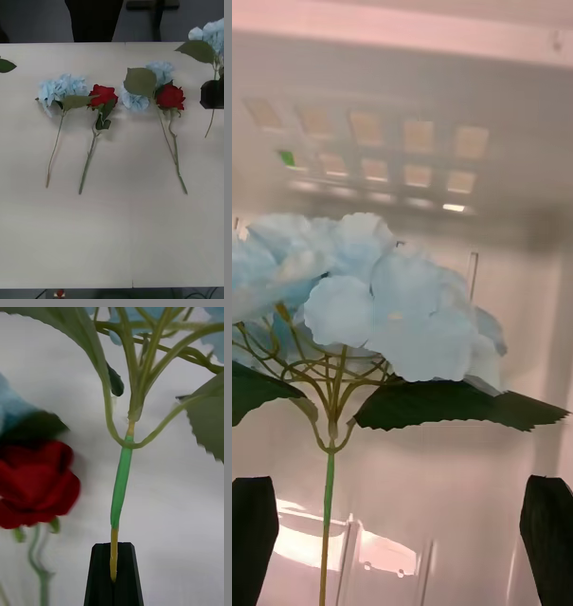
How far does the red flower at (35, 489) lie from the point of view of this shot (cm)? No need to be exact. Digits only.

15

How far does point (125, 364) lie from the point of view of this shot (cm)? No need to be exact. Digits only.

21

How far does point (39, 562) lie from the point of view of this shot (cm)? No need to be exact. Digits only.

20

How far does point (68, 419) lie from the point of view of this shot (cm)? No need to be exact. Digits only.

21

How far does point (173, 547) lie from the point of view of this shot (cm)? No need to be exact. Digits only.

18

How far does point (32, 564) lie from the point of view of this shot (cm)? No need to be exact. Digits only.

20

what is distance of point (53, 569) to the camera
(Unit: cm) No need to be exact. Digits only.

20

